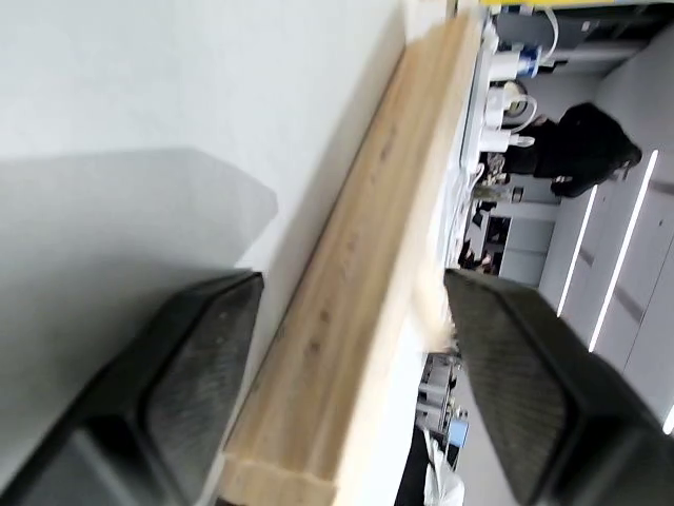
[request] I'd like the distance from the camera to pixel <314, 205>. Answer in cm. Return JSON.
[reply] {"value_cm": 13.6}
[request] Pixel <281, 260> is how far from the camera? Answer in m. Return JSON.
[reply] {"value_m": 0.118}
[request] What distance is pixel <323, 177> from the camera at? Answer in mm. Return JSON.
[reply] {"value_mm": 140}
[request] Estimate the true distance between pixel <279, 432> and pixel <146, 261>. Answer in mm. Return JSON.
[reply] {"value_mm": 66}
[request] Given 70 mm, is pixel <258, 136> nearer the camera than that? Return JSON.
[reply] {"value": false}
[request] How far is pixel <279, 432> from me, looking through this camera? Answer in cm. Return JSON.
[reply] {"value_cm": 10.1}
